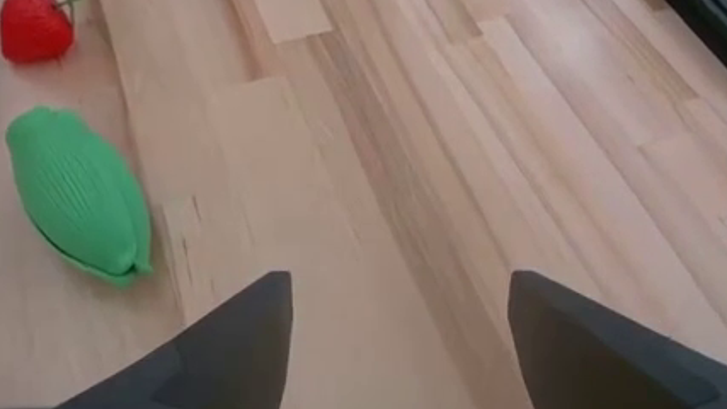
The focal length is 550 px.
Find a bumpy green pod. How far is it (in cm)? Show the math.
Position in the image: (79, 188)
Endpoints: (31, 111), (131, 279)
Size in pixels = √((131 − 31)² + (279 − 111)²) = 196 px
True size ≈ 9.3 cm
Depth = focal length × true size / size in pixels = 550 × 9.3 / 196 = 26.1 cm
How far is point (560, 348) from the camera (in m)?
0.085
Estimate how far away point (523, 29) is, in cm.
37.7
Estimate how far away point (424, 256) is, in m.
0.284
